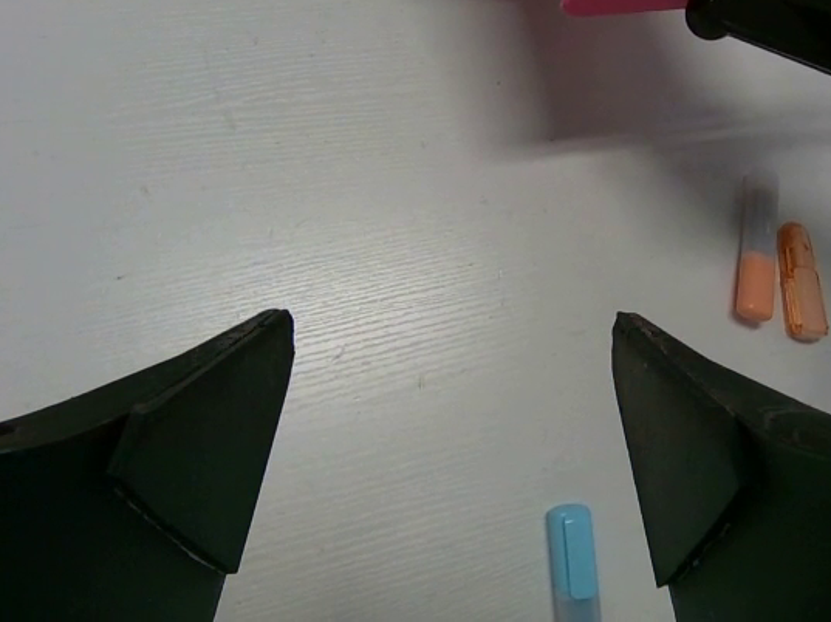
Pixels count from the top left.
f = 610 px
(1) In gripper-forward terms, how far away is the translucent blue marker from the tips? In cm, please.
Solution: Approx. 1.4 cm.
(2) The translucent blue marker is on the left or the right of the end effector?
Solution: Right.
